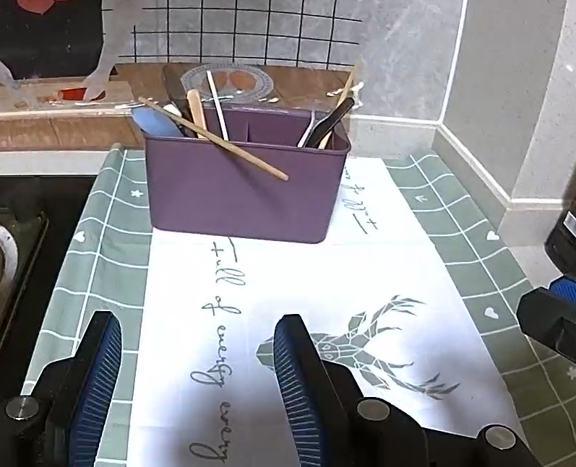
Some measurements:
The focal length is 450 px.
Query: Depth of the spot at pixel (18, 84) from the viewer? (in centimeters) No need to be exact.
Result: 47 cm
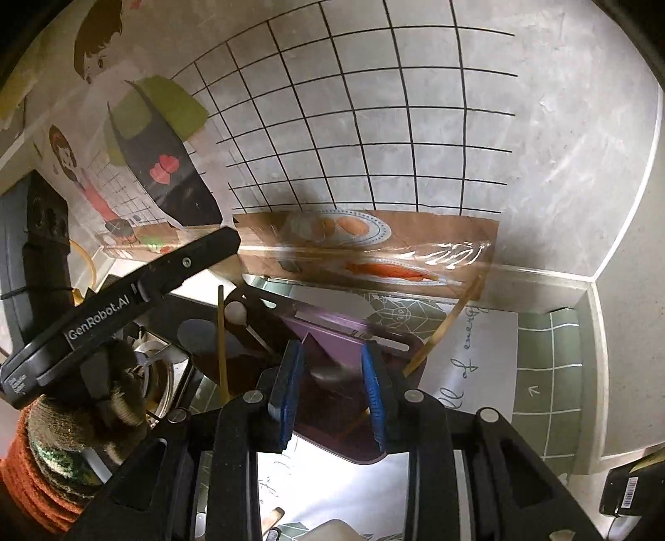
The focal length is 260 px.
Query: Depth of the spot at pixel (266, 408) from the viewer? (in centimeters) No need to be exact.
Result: 7 cm
